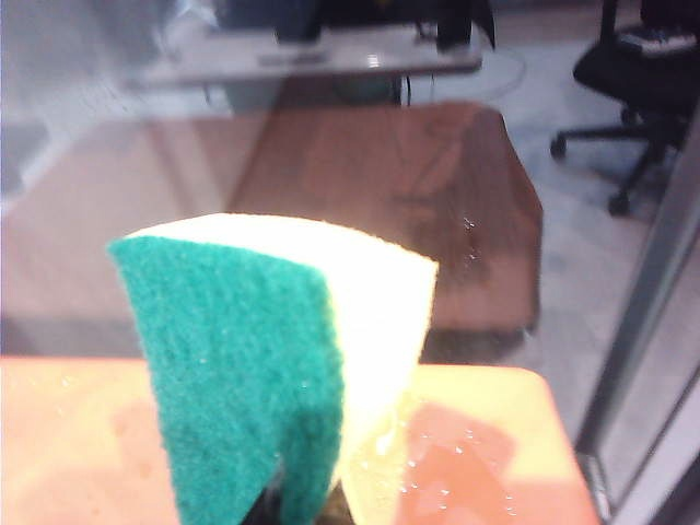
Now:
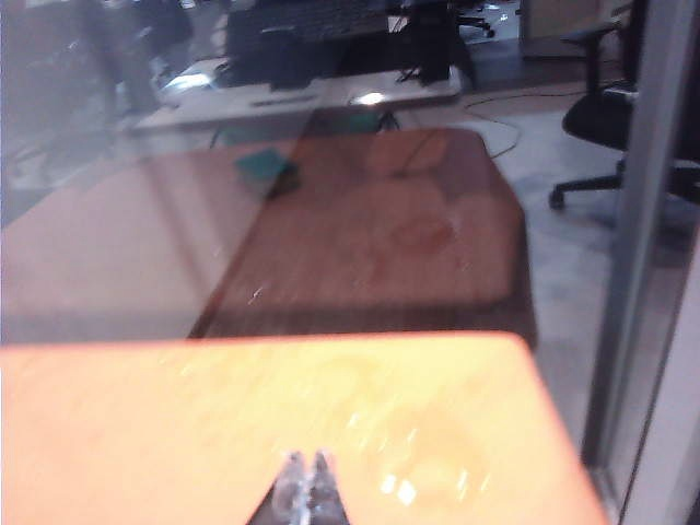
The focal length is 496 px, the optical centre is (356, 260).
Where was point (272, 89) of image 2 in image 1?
[280, 40]
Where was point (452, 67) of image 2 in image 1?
[472, 26]
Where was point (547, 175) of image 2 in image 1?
[549, 117]
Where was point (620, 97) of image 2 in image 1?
[636, 50]
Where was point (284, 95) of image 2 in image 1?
[293, 52]
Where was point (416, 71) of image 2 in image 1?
[434, 30]
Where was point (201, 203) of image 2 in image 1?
[215, 186]
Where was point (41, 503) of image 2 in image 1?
out of view
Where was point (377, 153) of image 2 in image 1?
[394, 133]
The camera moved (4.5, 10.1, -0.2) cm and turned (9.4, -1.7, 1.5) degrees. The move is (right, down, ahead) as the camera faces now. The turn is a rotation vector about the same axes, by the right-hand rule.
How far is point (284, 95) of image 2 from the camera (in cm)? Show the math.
Same point in image 1: (293, 52)
Lens distortion: small
Without the rotation = (293, 52) rotated by (-9.4, 1.7, -1.5) degrees = (307, 144)
Disparity in y = 144 − 95 = 49 px
Pixels from centre = 144 − 260 = -116 px
Depth = (focal length × move down − pixels from centre × move ahead) / disparity = (496 × 10.1 − (-116) × (-0.2)) / 49 = (5009.6 − 23.2) / 49 = 4986.4 / 49 = 101.8 cm
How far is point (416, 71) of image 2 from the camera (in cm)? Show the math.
Same point in image 1: (434, 30)
Lens distortion: small
Without the rotation = (434, 30) rotated by (-9.4, 1.7, -1.5) degrees = (439, 120)
Disparity in y = 120 − 71 = 49 px
Pixels from centre = 120 − 260 = -140 px
Depth = (focal length × move down − pixels from centre × move ahead) / disparity = (496 × 10.1 − (-140) × (-0.2)) / 49 = (5009.6 − 28) / 49 = 4981.6 / 49 = 101.7 cm
